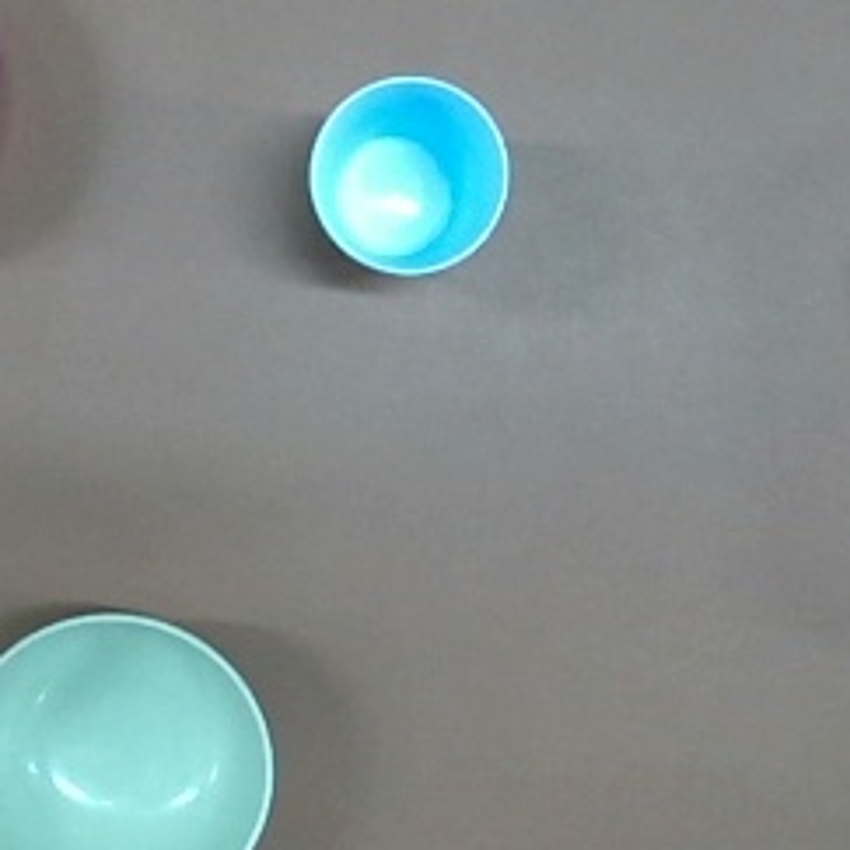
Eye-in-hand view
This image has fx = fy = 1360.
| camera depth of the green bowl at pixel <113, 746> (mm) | 617 |
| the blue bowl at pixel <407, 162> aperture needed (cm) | 8.6 |
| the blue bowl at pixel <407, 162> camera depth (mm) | 598 |
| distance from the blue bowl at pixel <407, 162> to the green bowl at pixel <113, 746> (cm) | 29.4 |
